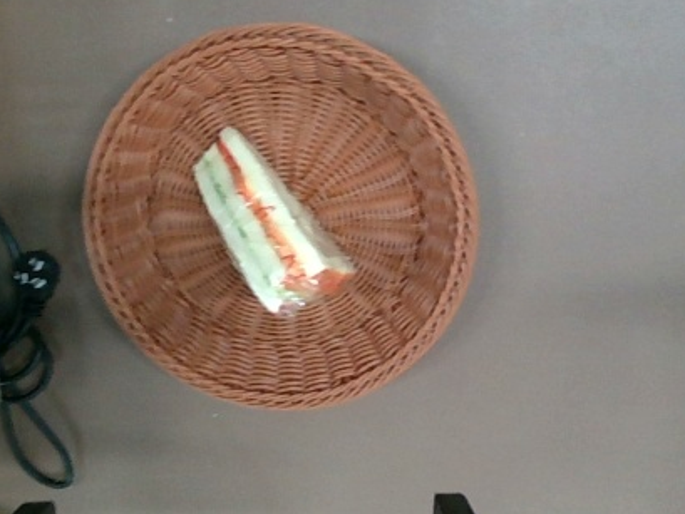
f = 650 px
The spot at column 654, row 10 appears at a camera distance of 493 mm.
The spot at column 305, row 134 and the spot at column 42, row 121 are 212 mm apart.
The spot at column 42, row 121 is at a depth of 517 mm.
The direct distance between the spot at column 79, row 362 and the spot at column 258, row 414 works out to 165 mm.
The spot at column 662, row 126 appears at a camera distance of 515 mm.
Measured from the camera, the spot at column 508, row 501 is 606 mm away.
